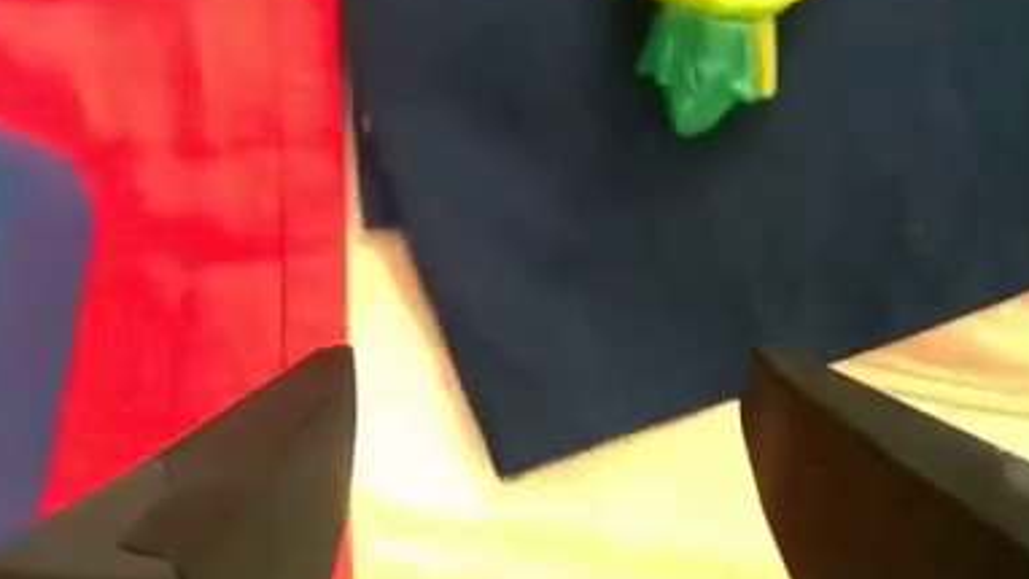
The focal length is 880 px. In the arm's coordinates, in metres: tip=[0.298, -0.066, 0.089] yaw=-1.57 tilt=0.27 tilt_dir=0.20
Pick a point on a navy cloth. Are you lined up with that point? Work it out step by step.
Navy cloth: pixel (892, 149)
Where the gripper would land: (548, 272)
Offset right in the image ≈ 0.080 m
Offset up in the image ≈ 0.029 m
Image right, in the arm's axes = (cos(yaw), sin(yaw)) = (cos(-1.57), sin(-1.57)) = (0.001, -1.000)
Image up, in the arm's axes = (-sin(yaw), cos(yaw)) = (1.000, 0.001)
Move = offset right × image right + offset up × image up = 0.080 × (0.001, -1.000) + 0.029 × (1.000, 0.001) = (0.029, -0.080) m
Target = tip + move = (0.298, -0.066) + (0.029, -0.080) = (0.327, -0.146) m
Length of the move = √(0.029² + (-0.080)²) = 0.085 m
Lined up (within 0.02 m)? 0.085 ≥ 0.02, so no
